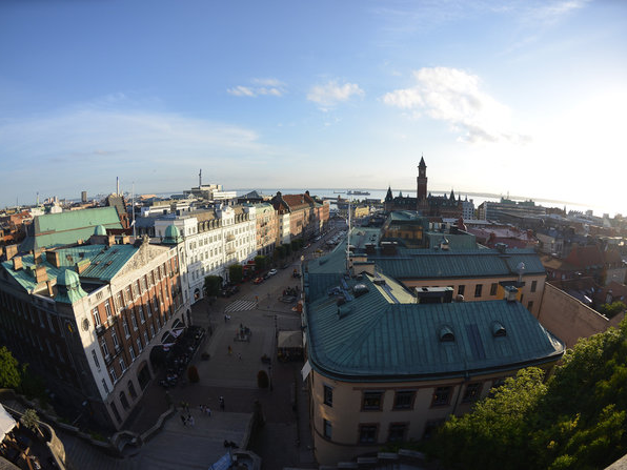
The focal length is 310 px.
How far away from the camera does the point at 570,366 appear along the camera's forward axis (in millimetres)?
18014

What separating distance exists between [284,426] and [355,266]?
18.1 m

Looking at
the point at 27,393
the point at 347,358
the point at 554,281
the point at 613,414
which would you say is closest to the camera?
the point at 613,414

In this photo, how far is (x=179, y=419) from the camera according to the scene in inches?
1324

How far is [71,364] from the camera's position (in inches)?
1265

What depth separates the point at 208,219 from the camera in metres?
71.1

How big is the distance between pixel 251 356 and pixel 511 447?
36.4 meters

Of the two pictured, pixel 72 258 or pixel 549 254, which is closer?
pixel 72 258

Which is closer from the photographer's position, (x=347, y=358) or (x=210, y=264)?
(x=347, y=358)

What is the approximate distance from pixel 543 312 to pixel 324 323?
3630 cm

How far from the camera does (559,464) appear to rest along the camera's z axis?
11.6m

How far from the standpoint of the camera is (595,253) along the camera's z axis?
218 feet

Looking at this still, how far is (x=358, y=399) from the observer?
22.0 meters

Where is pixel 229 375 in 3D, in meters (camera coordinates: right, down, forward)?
(-10.89, 18.59, 41.12)

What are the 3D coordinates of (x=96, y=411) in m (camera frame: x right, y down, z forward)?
(-22.13, 18.13, 32.54)

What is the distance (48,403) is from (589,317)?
2439 inches

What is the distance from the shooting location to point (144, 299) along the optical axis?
41325 millimetres

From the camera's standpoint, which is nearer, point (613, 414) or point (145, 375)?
point (613, 414)

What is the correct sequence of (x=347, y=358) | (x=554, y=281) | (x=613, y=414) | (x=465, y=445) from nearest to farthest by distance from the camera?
(x=613, y=414) → (x=465, y=445) → (x=347, y=358) → (x=554, y=281)

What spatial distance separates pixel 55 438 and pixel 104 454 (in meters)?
5.55

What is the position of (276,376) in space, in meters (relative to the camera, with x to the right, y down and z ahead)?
(-4.76, 18.52, 40.44)

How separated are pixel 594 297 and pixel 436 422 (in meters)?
47.7

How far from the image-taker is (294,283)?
7560 cm
